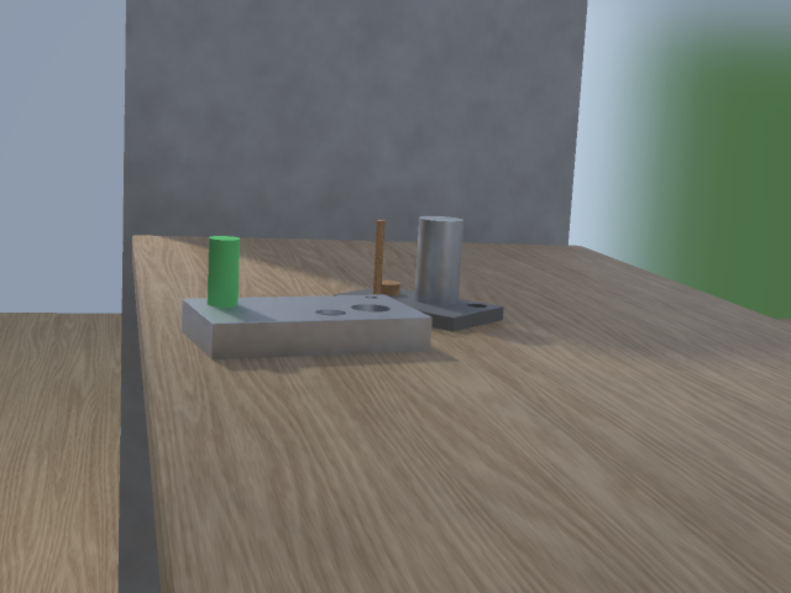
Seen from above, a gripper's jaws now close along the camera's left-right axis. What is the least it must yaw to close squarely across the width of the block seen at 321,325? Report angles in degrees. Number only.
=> 67
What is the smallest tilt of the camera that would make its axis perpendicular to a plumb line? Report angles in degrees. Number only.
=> 10
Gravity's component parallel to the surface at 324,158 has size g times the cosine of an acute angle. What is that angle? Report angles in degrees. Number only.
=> 0
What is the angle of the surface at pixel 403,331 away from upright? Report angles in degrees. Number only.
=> 0
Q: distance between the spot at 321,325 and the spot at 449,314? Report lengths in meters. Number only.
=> 0.146
